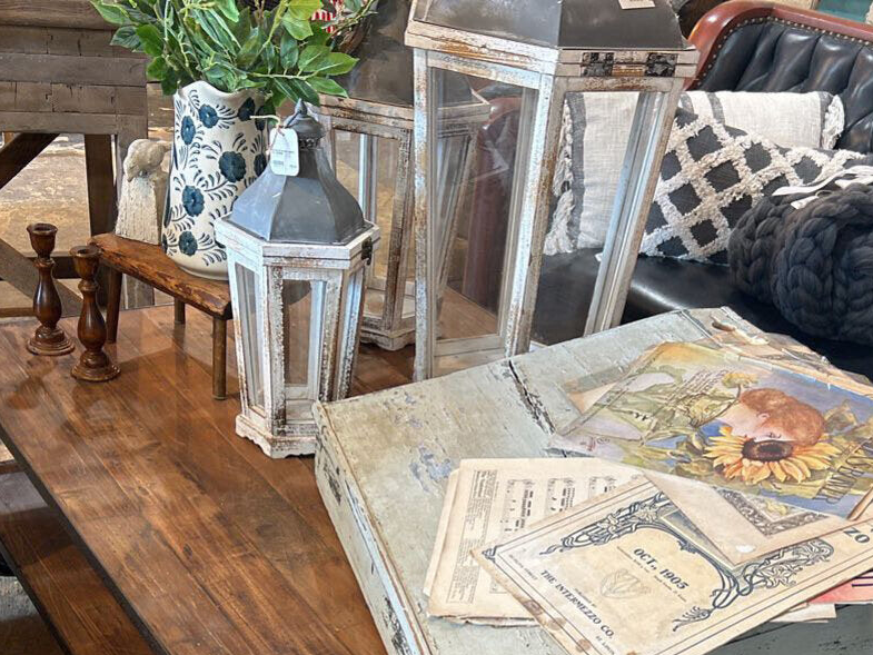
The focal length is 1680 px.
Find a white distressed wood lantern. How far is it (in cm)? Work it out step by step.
Pixel: (295, 288)
Opposite edges: (281, 456), (301, 107)
Span in pixels = sqrt((301 - 281)^2 + (456 - 107)^2) = 350 px
Actual span ≈ 41.0 cm
Distance from the camera = focal length * actual span / span in pixels = 1680 * 41.0 / 350 = 196.8 cm
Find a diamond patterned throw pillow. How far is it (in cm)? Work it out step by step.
Pixel: (722, 182)
Opposite edges: (647, 221), (854, 150)
Span in pixels = sqrt((854 - 647)^2 + (221 - 150)^2) = 219 px
Actual span ≈ 38.1 cm
Distance from the camera = focal length * actual span / span in pixels = 1680 * 38.1 / 219 = 292.3 cm
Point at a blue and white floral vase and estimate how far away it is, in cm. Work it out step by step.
Pixel: (210, 171)
Opposite edges: (190, 271), (227, 93)
Span in pixels = sqrt((227 - 190)^2 + (271 - 93)^2) = 182 px
Actual span ≈ 23.2 cm
Distance from the camera = focal length * actual span / span in pixels = 1680 * 23.2 / 182 = 214.2 cm
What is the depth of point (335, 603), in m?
1.811
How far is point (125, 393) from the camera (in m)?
2.167
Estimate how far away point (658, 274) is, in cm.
294.4
